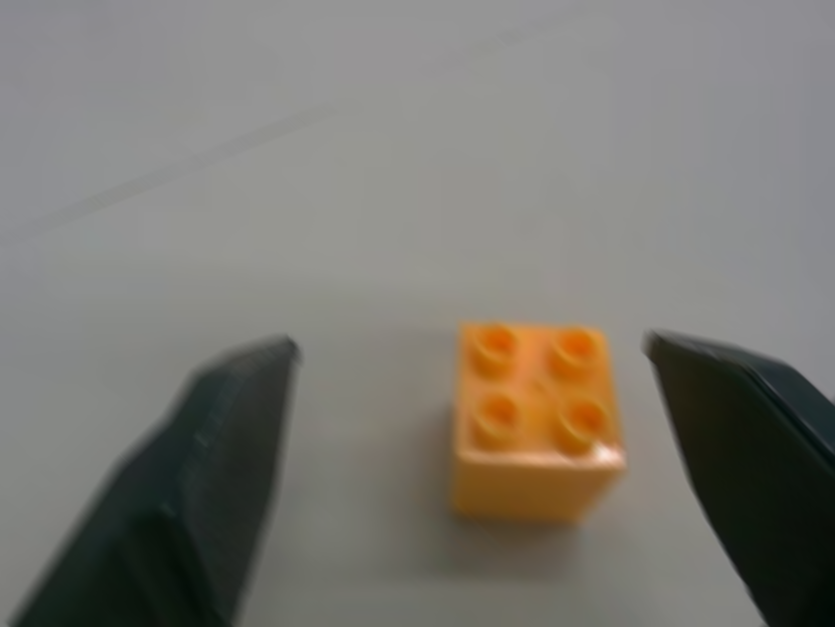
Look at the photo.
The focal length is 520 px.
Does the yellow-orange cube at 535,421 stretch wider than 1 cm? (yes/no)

yes

